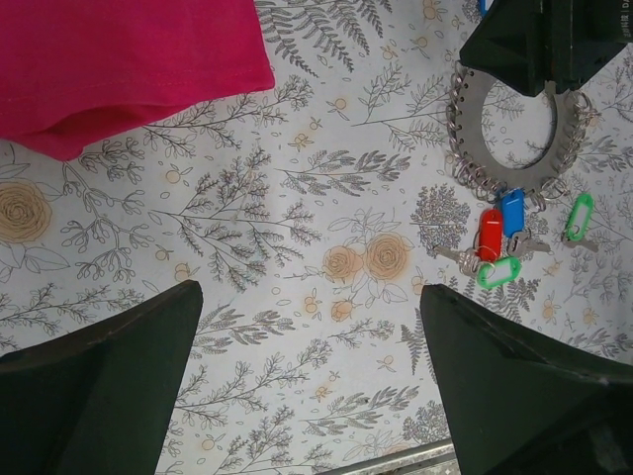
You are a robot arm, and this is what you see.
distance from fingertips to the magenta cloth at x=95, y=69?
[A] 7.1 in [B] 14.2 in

A

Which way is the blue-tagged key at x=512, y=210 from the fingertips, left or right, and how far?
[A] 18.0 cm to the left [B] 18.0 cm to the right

B

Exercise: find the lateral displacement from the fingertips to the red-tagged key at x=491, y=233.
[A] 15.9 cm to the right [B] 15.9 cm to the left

A

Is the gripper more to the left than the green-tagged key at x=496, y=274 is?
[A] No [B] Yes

B

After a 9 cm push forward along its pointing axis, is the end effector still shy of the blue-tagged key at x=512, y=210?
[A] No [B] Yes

B

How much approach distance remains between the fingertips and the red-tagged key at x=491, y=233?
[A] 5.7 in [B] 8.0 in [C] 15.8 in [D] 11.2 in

A

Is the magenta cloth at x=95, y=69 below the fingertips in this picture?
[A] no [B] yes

A

